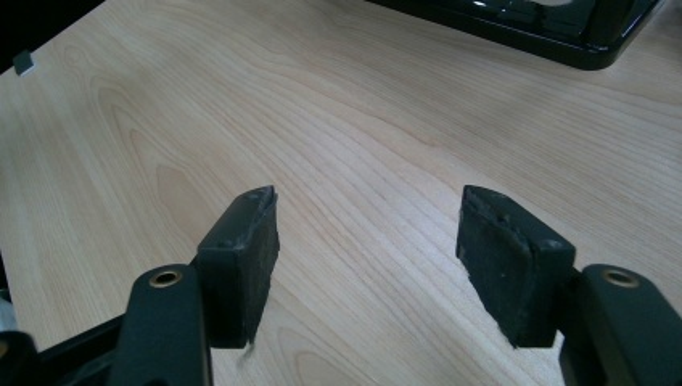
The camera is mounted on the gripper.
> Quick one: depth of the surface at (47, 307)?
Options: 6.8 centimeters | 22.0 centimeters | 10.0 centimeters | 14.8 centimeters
22.0 centimeters
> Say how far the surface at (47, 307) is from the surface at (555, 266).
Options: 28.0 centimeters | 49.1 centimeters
28.0 centimeters
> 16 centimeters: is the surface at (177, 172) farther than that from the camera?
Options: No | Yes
Yes
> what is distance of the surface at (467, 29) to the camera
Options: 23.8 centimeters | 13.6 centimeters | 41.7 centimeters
23.8 centimeters
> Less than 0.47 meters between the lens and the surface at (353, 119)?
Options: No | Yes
Yes
